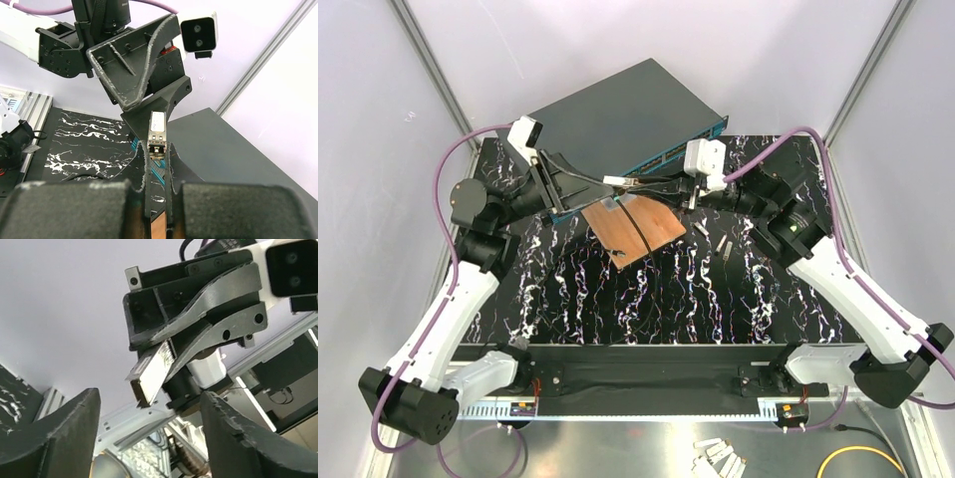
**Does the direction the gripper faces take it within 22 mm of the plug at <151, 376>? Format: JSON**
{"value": true}

